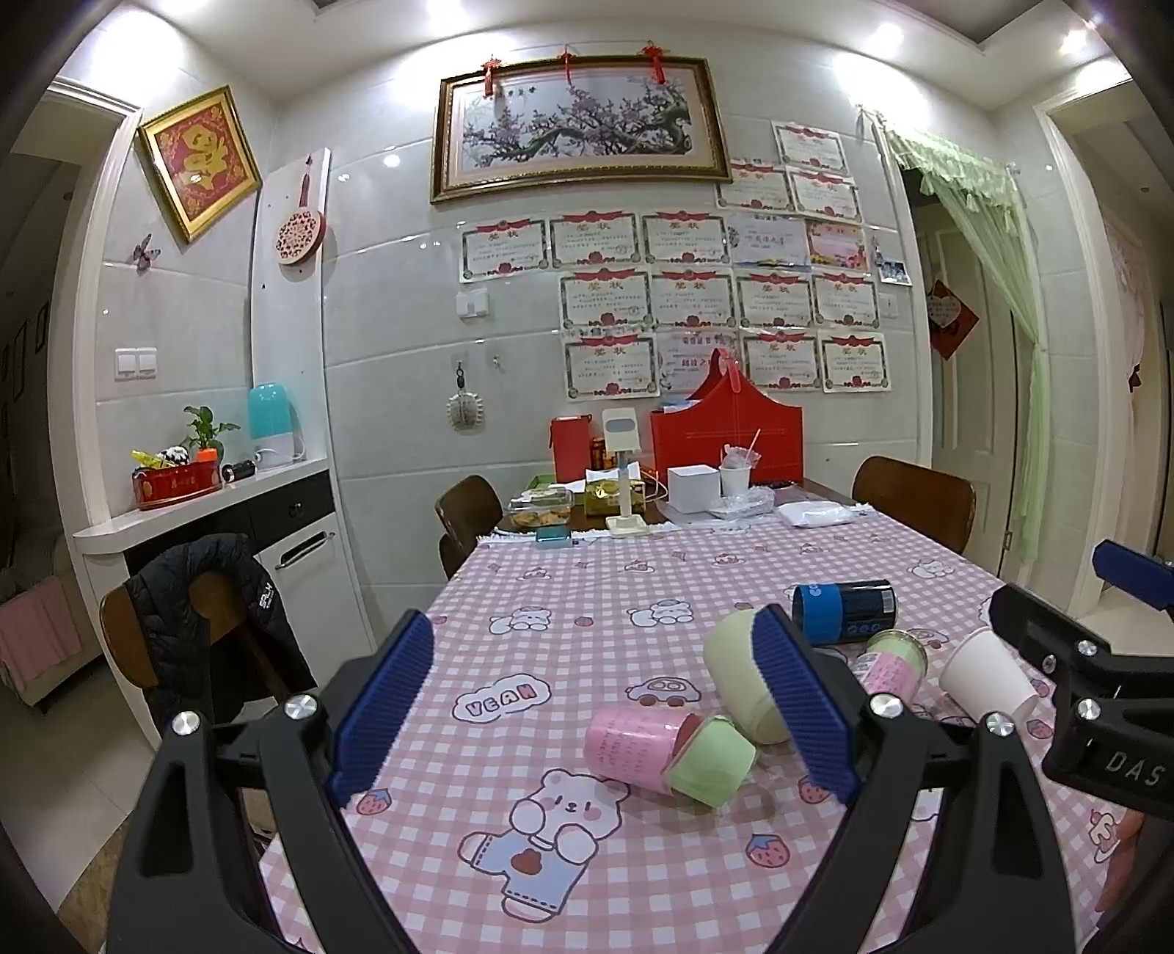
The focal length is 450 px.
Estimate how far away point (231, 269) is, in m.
1.123
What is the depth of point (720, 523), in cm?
87.5
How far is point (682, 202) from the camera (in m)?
1.208
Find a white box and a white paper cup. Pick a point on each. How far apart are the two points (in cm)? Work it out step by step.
White box: pixel (695, 488), depth ~ 97.5 cm
White paper cup: pixel (735, 478), depth ~ 98.4 cm
Gap in the image plane ~ 10.0 cm
Depth gap = 98.4 - 97.5 = 0.9 cm
Straight-line distance = sqrt(gap in the image plane**2 + depth gap**2) = sqrt(10.0**2 + 0.9**2) = 10.0 cm
